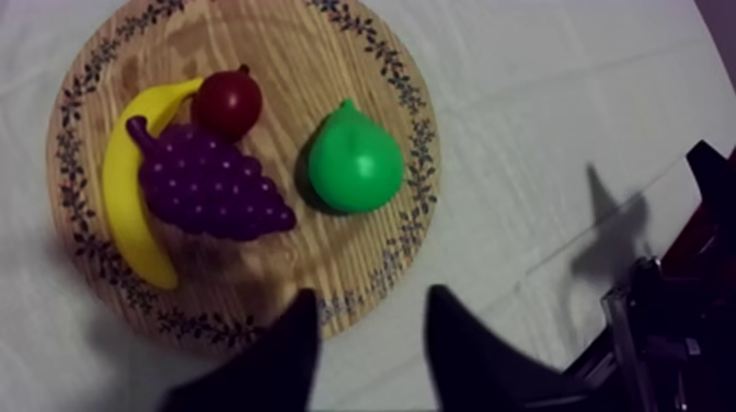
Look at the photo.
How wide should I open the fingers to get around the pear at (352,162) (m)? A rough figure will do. 0.07 m or so.
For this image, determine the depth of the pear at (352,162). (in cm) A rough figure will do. Estimated at 28 cm.
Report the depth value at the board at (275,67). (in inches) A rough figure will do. I'd estimate 13 in.
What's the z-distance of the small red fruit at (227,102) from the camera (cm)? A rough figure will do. It's roughly 27 cm from the lens.
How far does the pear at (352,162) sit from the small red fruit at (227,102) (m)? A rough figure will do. Around 0.10 m.
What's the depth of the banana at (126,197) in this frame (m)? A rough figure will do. 0.25 m.
